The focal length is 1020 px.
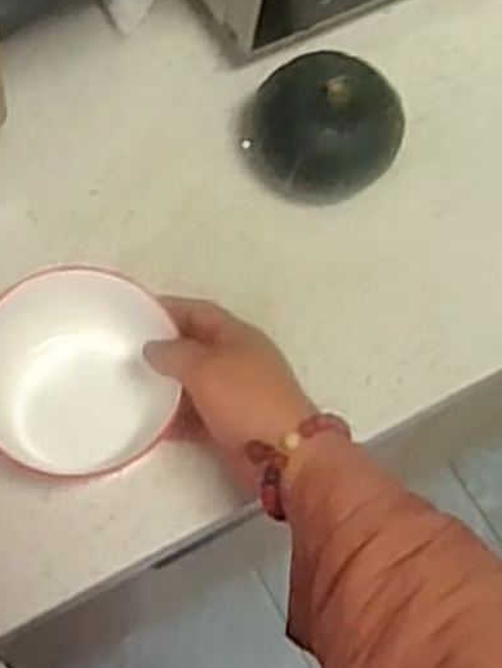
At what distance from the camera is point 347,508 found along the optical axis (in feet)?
1.511

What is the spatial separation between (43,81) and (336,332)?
25.9cm

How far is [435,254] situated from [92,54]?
26.8 cm

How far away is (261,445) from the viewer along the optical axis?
0.486 m

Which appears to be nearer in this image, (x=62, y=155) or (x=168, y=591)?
(x=62, y=155)

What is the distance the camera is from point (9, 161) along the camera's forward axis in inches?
25.35

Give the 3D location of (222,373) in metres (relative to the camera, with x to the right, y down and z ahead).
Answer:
(-0.015, 0.019, 0.511)

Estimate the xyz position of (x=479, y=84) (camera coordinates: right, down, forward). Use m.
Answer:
(0.158, -0.175, 0.724)

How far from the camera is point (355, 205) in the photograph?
667 mm

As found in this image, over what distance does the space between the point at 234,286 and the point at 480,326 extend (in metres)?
0.152

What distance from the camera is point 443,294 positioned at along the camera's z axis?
65.2 centimetres

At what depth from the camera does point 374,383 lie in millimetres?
624

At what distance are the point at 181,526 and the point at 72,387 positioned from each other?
9.8 centimetres

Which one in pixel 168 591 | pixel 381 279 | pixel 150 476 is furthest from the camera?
pixel 168 591

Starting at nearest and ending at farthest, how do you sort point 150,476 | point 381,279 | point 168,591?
point 150,476, point 381,279, point 168,591

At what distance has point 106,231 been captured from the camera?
63.7 cm

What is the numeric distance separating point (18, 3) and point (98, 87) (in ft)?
0.256

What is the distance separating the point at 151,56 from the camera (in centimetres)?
69.3

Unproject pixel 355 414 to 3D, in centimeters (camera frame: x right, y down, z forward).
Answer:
(6.0, 4.6, 61.7)

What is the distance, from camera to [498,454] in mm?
1450

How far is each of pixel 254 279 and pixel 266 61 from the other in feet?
0.546

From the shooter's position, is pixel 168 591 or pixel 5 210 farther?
pixel 168 591
